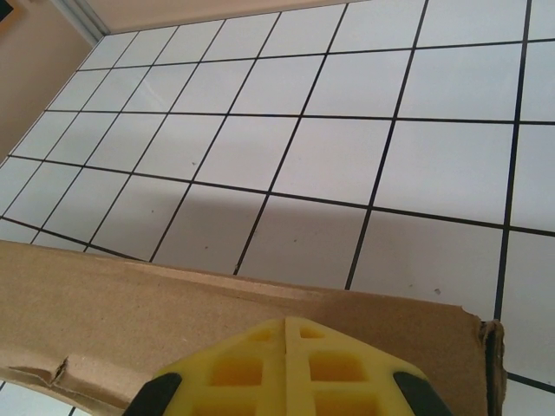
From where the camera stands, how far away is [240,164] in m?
0.37

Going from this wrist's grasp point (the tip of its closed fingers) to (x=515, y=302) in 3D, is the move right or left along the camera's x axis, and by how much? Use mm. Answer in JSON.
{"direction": "right", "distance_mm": 154}

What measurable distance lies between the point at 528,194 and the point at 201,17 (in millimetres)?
553

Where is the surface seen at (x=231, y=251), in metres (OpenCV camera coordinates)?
(-0.043, 0.037, 0.319)

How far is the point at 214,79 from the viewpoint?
467 millimetres

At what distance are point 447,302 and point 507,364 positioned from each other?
0.05 meters

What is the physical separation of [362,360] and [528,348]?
204 millimetres

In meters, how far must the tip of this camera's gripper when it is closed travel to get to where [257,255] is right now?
0.22

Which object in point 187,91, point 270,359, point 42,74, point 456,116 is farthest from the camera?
point 42,74

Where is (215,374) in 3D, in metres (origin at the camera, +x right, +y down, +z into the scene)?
(-0.012, 0.033, 0.069)

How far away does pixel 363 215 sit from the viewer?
29.1 centimetres

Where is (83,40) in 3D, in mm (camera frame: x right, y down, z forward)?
(-402, -356, 704)

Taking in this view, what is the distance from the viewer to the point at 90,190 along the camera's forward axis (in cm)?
44.1

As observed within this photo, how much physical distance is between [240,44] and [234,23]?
0.06 metres

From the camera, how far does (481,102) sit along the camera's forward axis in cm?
30.5

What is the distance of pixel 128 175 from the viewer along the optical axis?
1.407 feet

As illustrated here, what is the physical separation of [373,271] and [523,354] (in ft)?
0.34

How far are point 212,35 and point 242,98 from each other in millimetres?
178

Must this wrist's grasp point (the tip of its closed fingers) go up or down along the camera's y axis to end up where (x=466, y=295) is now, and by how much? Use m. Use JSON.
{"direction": "down", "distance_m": 0.024}

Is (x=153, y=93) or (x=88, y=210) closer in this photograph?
(x=88, y=210)

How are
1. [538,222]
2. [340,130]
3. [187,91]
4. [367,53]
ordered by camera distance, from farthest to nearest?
[187,91] → [367,53] → [340,130] → [538,222]

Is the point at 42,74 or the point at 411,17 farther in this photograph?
the point at 42,74

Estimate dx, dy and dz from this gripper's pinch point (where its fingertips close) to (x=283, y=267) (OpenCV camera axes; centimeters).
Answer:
(0.3, 1.3, 20.0)

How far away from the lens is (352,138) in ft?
1.10

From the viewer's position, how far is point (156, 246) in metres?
0.35

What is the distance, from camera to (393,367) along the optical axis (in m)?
0.06

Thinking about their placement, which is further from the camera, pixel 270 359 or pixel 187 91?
pixel 187 91
